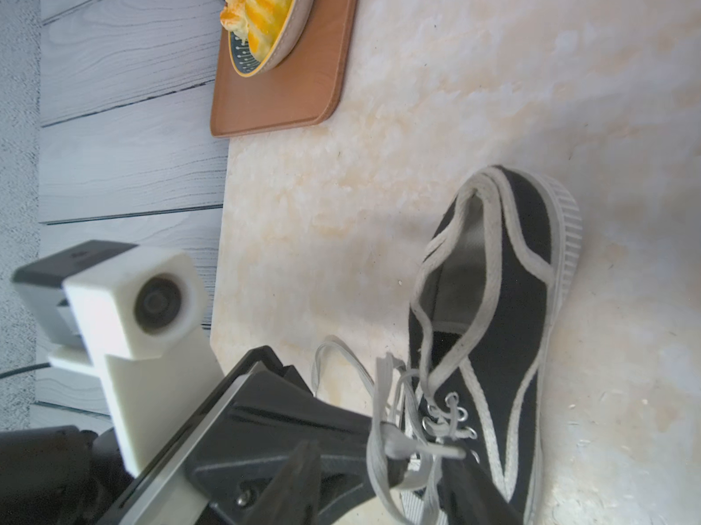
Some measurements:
> Rotate the picture 90 degrees anticlockwise: which edge, bottom or top, is the shoe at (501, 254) now closer to?
Top
> If this image is rotated 90 degrees clockwise, would the shoe end up above or below the gripper?
Below
